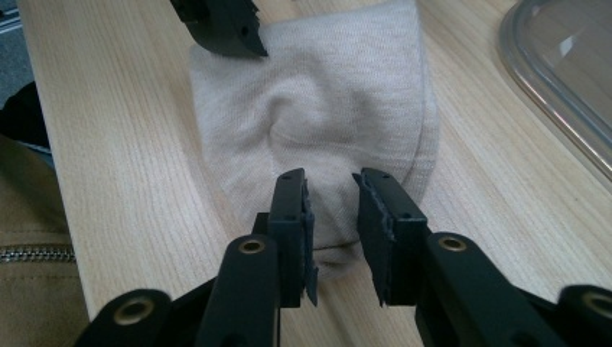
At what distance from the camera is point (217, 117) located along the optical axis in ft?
0.364

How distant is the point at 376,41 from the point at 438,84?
5.9cm

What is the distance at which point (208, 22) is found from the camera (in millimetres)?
93

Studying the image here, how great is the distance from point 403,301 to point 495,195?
0.078m

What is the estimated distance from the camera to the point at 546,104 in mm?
136

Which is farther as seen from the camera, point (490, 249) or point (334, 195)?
point (490, 249)

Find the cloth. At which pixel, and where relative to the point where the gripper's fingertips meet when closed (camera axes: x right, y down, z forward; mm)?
[318, 109], offset (-5, -27, -11)

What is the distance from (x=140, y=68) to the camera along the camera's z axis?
149mm

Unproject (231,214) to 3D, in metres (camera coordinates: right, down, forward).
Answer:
(-0.029, 0.016, 0.122)

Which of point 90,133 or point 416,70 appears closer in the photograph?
point 416,70

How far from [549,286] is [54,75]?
22.8cm

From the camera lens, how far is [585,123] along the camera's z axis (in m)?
0.132

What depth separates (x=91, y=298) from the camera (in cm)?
11.2

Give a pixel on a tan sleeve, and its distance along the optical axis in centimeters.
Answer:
[26, 243], 14.1 centimeters

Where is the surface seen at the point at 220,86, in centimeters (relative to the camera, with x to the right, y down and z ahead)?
(-3.0, -3.1, 11.0)

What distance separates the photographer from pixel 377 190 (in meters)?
0.078

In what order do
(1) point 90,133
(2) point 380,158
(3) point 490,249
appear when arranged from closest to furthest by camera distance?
(2) point 380,158 < (3) point 490,249 < (1) point 90,133

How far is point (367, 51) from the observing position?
0.096 m

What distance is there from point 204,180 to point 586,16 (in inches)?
7.76
